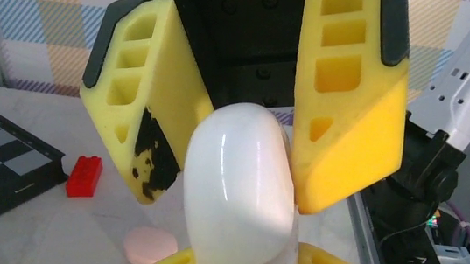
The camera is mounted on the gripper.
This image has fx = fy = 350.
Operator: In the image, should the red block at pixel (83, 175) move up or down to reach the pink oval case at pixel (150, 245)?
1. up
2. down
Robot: 2. down
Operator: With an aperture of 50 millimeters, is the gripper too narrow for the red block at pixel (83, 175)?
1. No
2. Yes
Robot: 1. No
